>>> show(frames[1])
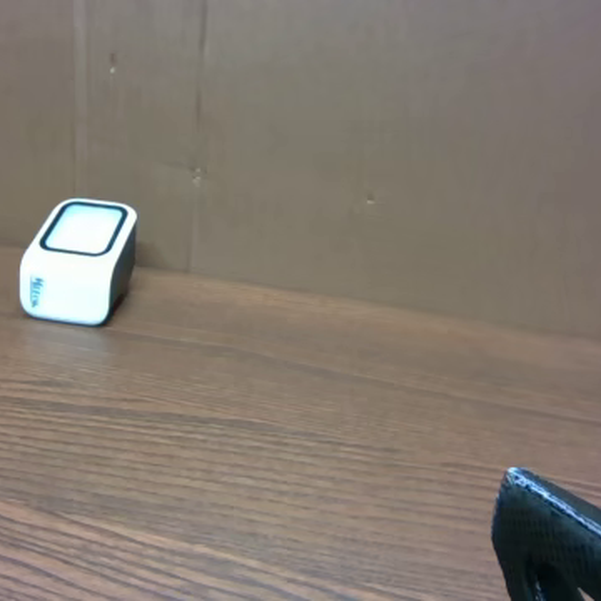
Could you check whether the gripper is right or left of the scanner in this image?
right

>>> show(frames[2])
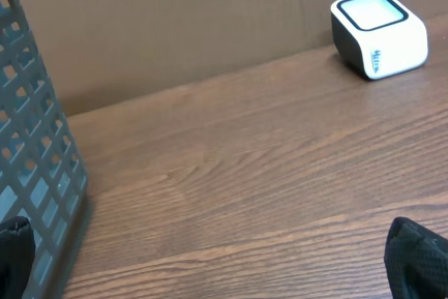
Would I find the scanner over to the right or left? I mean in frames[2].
right

